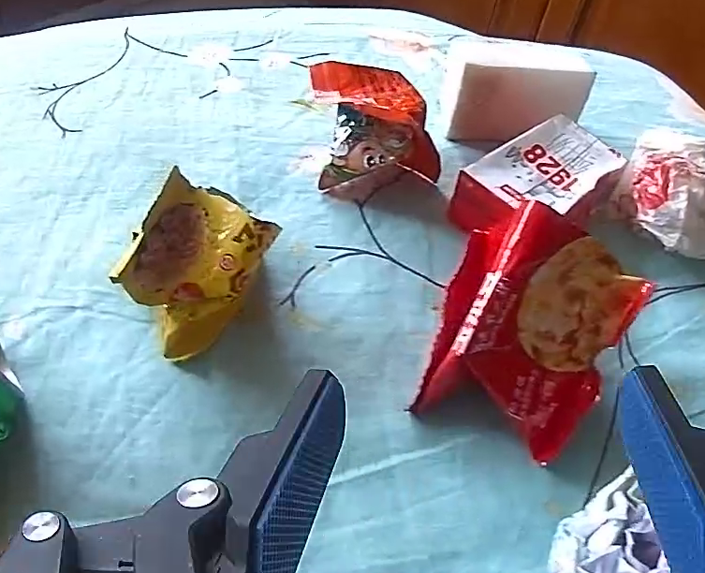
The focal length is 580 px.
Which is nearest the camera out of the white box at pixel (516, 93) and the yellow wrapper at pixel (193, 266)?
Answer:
The yellow wrapper
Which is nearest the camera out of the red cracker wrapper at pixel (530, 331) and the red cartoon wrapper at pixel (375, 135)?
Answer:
The red cracker wrapper
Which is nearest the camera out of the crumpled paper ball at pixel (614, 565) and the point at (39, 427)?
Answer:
The crumpled paper ball at pixel (614, 565)
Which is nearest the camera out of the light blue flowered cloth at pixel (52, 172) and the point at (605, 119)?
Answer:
The light blue flowered cloth at pixel (52, 172)
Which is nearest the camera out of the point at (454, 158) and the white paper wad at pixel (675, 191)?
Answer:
The white paper wad at pixel (675, 191)
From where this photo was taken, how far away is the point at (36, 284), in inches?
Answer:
About 8.6 in
